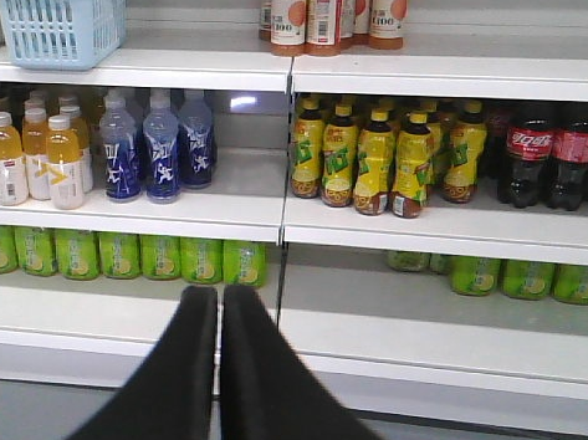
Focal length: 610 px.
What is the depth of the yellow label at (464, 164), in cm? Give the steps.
Actual size ≈ 12.8 cm
Edges: (462, 187), (469, 124)
Apparent size = √((469 − 462)² + (187 − 124)²) = 63 px
Depth = focal length × actual size ÷ apparent size = 610 × 12.8 ÷ 63 = 123.9 cm
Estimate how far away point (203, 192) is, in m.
1.30
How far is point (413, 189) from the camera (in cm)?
115.0
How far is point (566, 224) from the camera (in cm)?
115.9
